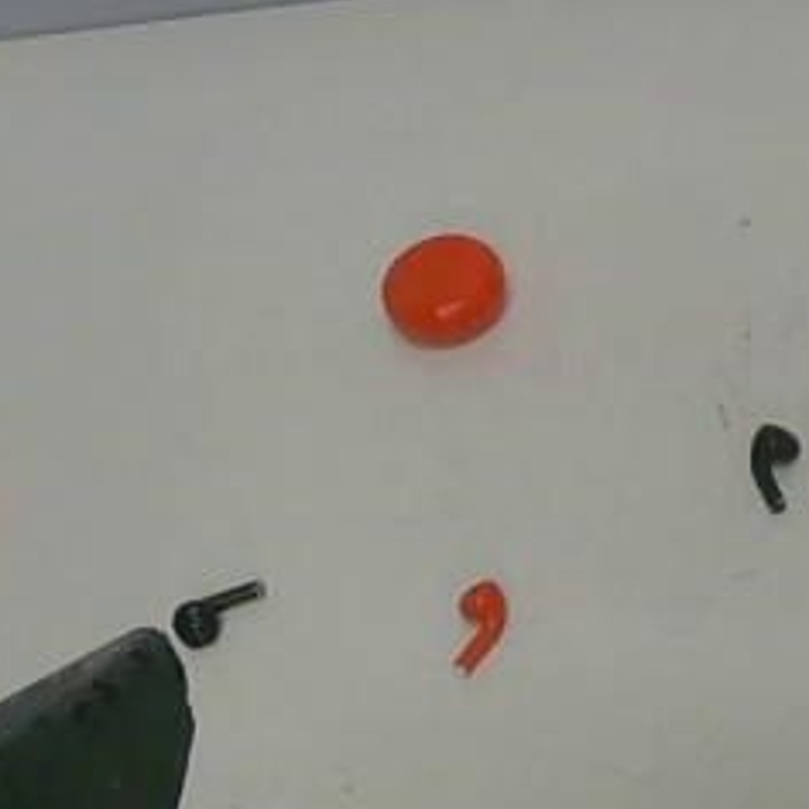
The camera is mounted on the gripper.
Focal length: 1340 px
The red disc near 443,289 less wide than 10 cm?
yep
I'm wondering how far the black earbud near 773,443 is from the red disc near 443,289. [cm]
14.5 cm
